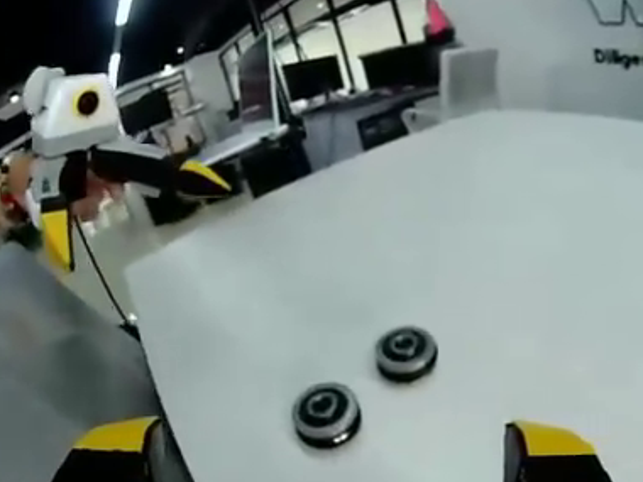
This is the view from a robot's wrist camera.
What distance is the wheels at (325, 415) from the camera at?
193 mm.
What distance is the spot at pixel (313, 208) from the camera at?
581 mm.
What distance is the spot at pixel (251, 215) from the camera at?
641 mm.
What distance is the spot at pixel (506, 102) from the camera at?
2071 mm.
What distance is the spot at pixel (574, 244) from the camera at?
299 mm.
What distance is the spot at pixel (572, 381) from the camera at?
175 mm.
